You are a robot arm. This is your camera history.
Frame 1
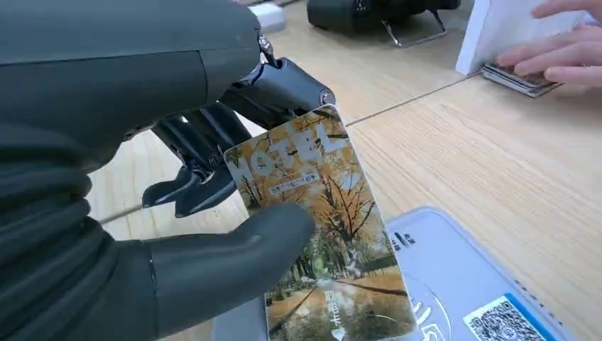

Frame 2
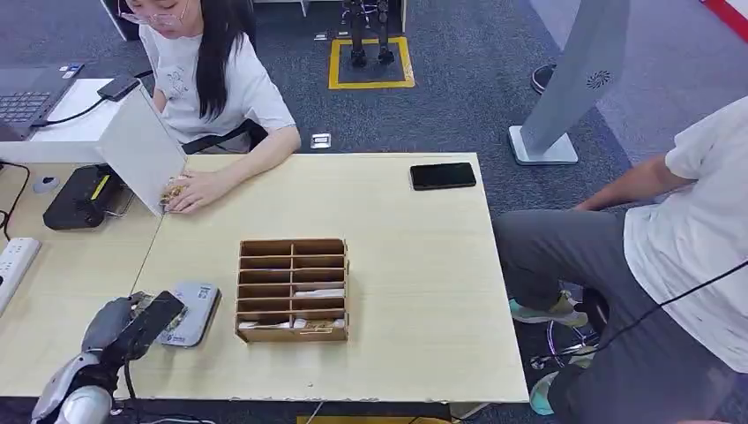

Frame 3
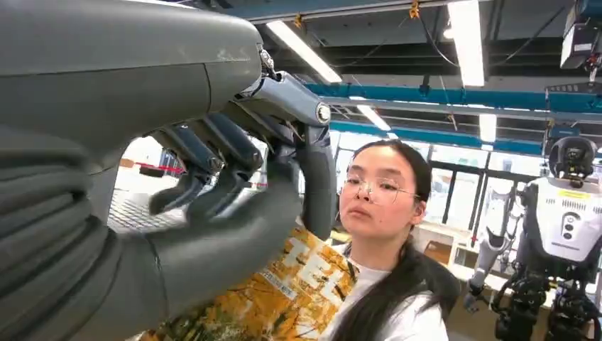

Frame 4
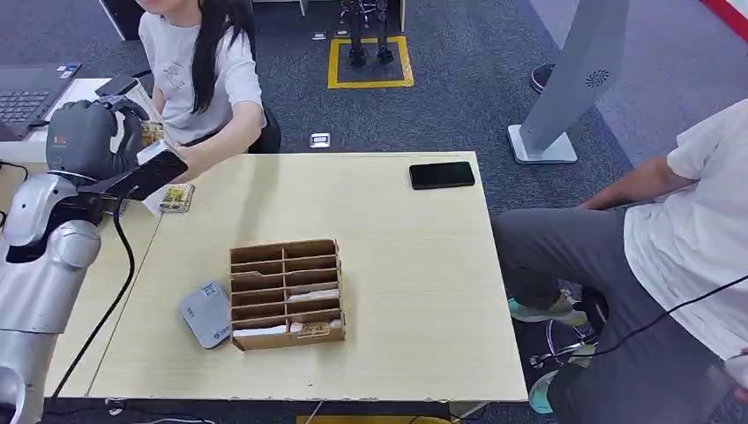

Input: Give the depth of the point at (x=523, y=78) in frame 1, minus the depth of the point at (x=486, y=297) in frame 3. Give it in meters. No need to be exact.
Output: -1.52 m.
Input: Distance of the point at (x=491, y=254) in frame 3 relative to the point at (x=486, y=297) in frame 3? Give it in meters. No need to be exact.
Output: 0.30 m.
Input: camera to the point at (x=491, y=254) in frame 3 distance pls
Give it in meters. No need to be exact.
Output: 1.72 m.
